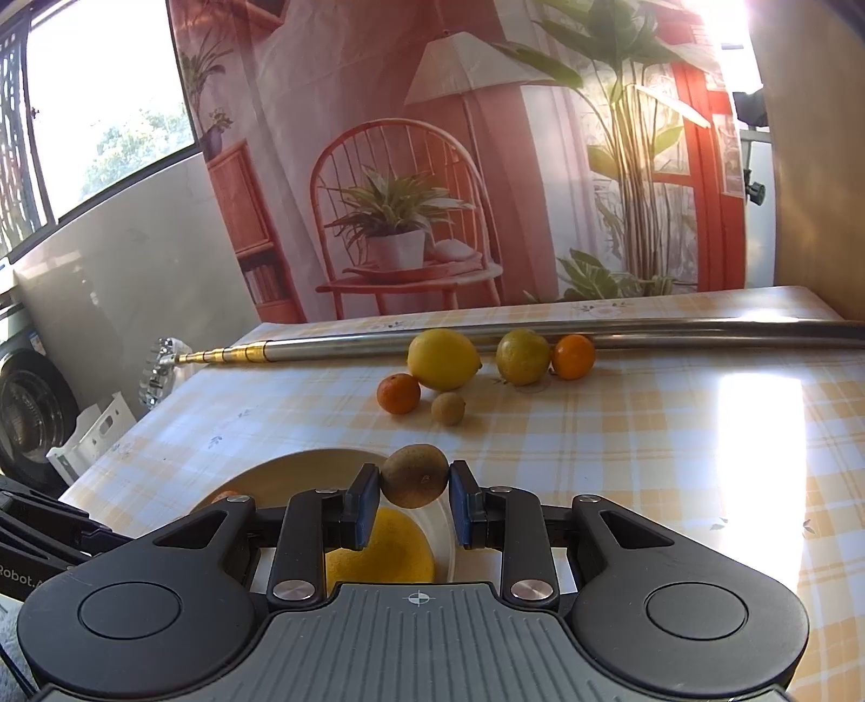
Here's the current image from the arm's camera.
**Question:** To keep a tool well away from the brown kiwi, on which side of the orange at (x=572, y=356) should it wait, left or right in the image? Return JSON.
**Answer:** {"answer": "right"}

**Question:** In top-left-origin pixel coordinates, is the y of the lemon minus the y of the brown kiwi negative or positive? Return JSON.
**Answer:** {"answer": "negative"}

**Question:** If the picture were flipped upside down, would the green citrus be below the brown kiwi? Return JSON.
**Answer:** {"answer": "yes"}

